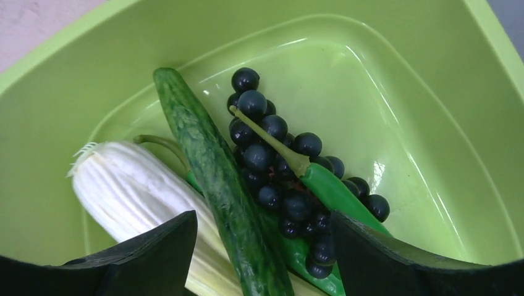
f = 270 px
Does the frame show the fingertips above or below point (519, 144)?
below

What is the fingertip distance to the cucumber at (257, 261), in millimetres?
roughly 27 millimetres

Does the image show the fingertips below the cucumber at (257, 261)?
no

